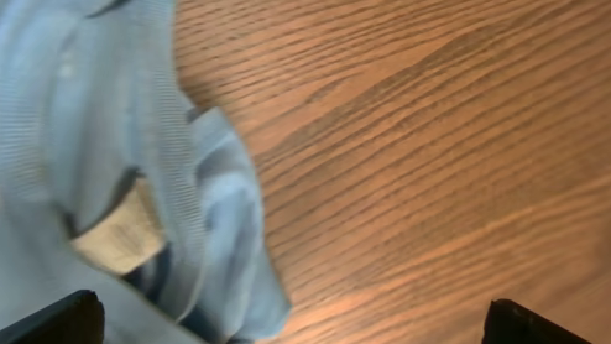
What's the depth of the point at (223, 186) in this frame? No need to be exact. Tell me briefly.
It's roughly 19 cm from the lens.

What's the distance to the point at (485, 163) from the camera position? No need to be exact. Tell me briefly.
Around 25 cm.

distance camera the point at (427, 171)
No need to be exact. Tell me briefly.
That's 24 cm.

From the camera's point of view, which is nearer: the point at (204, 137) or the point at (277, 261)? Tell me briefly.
The point at (204, 137), it seems.

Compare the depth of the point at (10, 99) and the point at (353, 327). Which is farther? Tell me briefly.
The point at (353, 327) is further.

